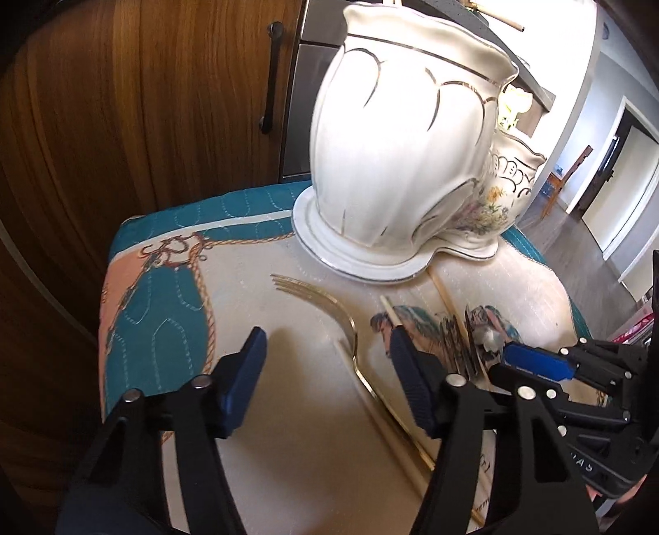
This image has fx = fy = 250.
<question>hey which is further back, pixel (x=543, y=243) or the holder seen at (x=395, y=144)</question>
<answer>pixel (x=543, y=243)</answer>
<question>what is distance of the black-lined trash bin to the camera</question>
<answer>no black-lined trash bin in this image</answer>
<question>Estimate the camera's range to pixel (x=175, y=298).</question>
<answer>around 128 millimeters</answer>
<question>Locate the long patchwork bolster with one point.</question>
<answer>not in the image</answer>
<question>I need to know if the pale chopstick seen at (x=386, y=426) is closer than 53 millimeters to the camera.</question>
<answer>nope</answer>
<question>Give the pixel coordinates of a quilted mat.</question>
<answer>(x=288, y=431)</answer>
